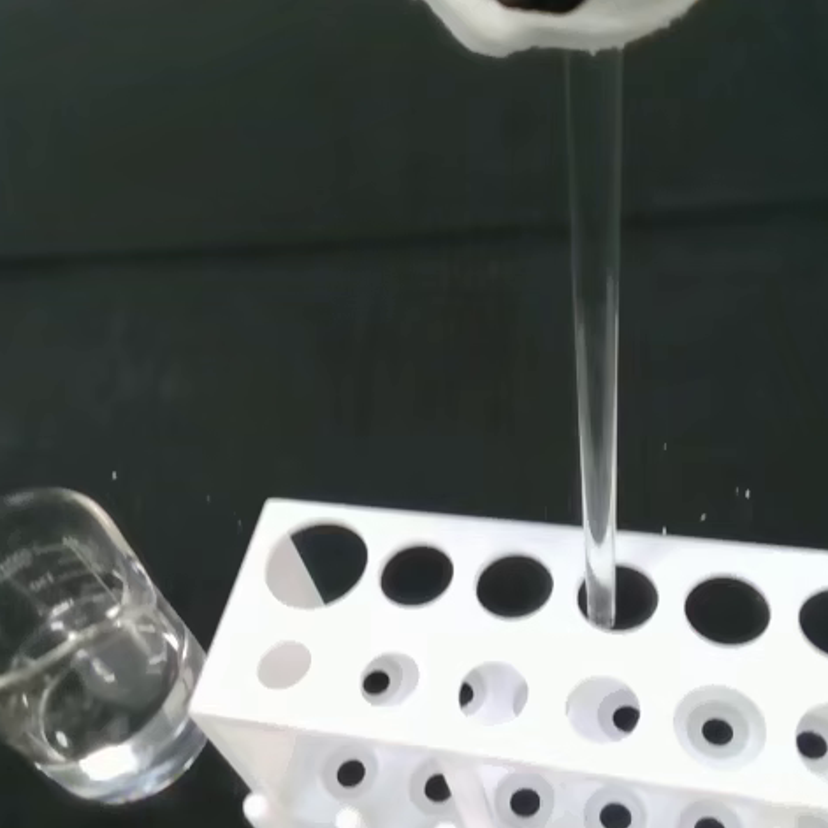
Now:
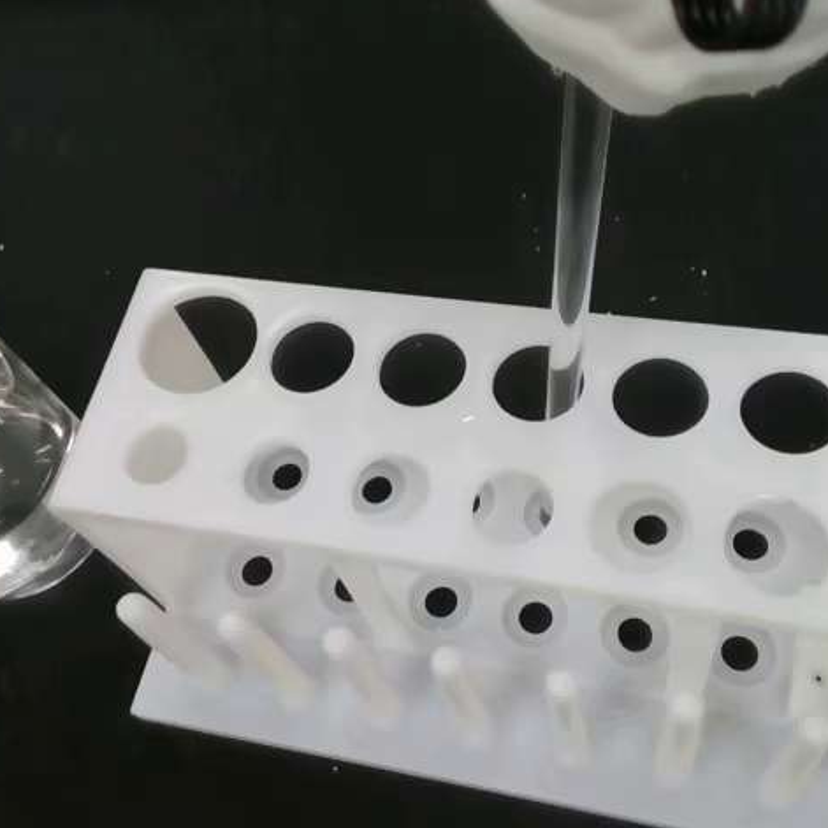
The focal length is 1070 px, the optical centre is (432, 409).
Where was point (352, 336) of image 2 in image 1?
[451, 557]
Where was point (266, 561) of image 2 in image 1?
[359, 764]
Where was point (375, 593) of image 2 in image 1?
[473, 792]
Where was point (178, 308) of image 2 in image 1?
[294, 535]
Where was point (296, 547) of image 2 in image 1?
[402, 748]
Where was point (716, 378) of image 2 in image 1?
[774, 593]
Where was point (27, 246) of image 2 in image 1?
[137, 474]
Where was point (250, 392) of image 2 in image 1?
[363, 606]
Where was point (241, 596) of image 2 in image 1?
[337, 798]
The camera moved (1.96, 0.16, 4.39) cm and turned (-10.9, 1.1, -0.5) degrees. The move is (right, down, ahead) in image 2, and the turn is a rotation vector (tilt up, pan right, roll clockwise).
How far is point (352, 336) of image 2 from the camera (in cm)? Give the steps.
In image 1: (451, 557)
Lens distortion: small
Corrected for the turn = (451, 557) rotated by (10.9, -1.1, 0.5) degrees = (430, 353)
Disparity in x = 430 - 352 = 78 px
Pixels from centre = 430 - 432 = -2 px
Depth = (focal length * move right - pixels from centre * move ahead) / disparity = (1070 * 1.96 - (-2) * 4.39) / 78 = (2097.2 - (-8.78)) / 78 = 2105.98 / 78 = 27.0 cm
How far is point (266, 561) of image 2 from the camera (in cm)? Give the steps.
In image 1: (359, 764)
Lens distortion: small
Corrected for the turn = (359, 764) rotated by (10.9, -1.1, 0.5) degrees = (340, 549)
Disparity in x = 340 - 266 = 74 px
Pixels from centre = 340 - 432 = -92 px
Depth = (focal length * move right - pixels from centre * move ahead) / disparity = (1070 * 1.96 - (-92) * 4.39) / 74 = (2097.2 - (-403.88)) / 74 = 2501.08 / 74 = 33.8 cm
